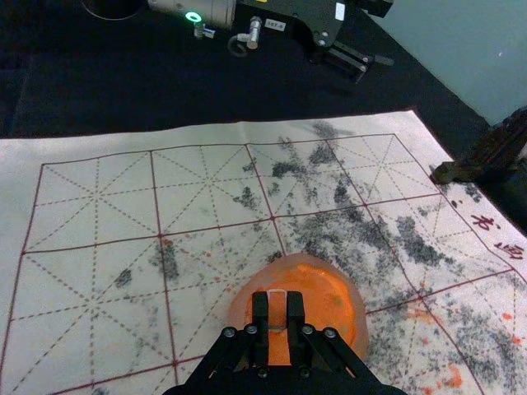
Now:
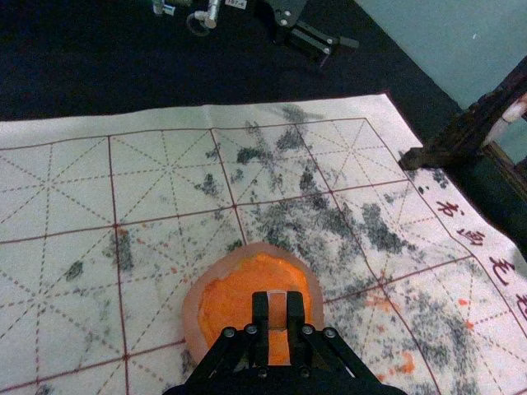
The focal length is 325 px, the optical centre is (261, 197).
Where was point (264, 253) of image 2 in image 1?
[304, 264]
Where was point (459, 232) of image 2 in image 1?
[496, 246]
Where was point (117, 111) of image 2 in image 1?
[157, 128]
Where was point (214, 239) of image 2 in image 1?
[254, 249]
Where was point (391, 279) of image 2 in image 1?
[431, 291]
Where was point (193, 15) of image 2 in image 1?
[236, 37]
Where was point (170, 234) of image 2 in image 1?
[212, 244]
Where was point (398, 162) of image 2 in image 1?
[429, 176]
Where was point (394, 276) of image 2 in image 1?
[434, 288]
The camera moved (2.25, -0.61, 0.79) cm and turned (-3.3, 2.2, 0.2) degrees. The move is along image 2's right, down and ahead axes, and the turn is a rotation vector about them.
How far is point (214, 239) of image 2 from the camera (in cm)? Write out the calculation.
In image 1: (254, 249)
Lens distortion: small
With the camera's turn undone = (254, 249) rotated by (3.3, -2.2, -0.2) degrees = (242, 230)
Parallax in x = 242 - 214 = 28 px
Pixels from centre = 242 - 261 = -19 px
Depth = (focal length * move right - pixels from centre * move ahead) / parallax = (325 * 2.25 - (-19) * 0.79) / 28 = (731.25 - (-15.01)) / 28 = 746.26 / 28 = 26.7 cm
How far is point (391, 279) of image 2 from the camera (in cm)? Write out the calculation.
In image 1: (431, 291)
Lens distortion: small
With the camera's turn undone = (431, 291) rotated by (3.3, -2.2, -0.2) degrees = (413, 269)
Parallax in x = 413 - 391 = 22 px
Pixels from centre = 413 - 261 = 152 px
Depth = (focal length * move right - pixels from centre * move ahead) / parallax = (325 * 2.25 - 152 * 0.79) / 22 = (731.25 - 120.08) / 22 = 611.17 / 22 = 27.8 cm
